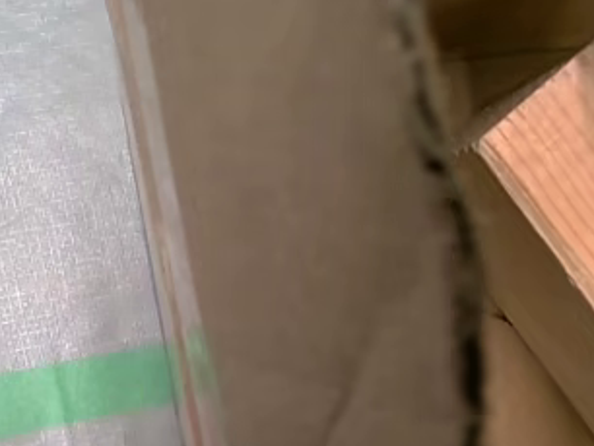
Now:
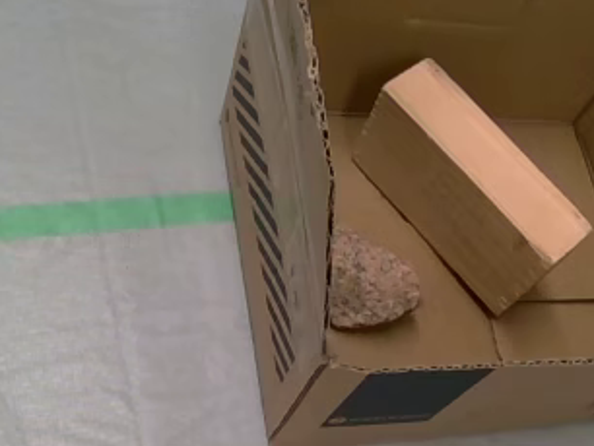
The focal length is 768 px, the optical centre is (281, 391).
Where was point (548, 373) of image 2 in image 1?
out of view
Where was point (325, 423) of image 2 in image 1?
out of view
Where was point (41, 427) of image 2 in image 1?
out of view
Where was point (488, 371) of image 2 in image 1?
out of view
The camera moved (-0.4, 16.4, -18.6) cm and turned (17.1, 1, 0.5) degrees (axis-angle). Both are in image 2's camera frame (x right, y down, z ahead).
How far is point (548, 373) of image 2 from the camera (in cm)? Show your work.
In image 1: out of view, so can't triangulate
Depth by eye ≈ 31.0 cm
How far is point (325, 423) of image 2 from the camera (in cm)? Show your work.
In image 1: out of view, so can't triangulate
Depth by eye ≈ 33.7 cm
